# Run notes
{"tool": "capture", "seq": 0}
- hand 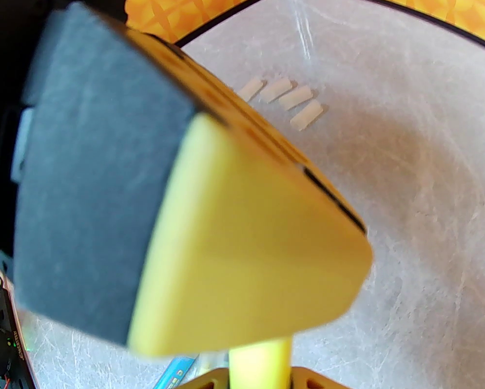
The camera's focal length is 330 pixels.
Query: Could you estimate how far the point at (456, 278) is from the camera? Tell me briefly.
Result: Approximately 8.0 inches.
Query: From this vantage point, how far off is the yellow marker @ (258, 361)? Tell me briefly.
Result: Depth: 2.4 inches.
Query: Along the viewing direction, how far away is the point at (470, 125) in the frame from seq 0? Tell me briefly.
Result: Around 10.5 inches.
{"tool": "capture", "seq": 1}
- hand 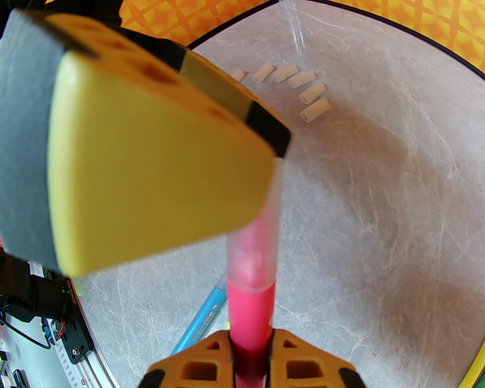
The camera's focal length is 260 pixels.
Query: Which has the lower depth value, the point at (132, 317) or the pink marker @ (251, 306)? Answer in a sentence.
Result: The pink marker @ (251, 306) is closer.
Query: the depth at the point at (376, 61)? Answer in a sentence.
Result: I'd estimate 11.3 inches.
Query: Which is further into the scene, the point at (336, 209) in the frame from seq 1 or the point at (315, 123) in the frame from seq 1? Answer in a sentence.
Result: It would be the point at (315, 123) in the frame from seq 1.
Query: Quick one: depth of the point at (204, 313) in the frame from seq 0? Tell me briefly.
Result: Maybe 1.5 inches.
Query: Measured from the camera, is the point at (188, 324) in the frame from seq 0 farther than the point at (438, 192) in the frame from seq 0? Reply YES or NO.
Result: NO
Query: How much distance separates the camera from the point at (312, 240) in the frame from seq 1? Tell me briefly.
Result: 8.9 inches.
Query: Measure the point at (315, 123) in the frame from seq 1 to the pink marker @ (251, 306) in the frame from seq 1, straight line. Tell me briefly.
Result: About 10.0 inches, straight-line.
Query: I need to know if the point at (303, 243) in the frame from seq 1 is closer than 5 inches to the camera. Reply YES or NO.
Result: NO
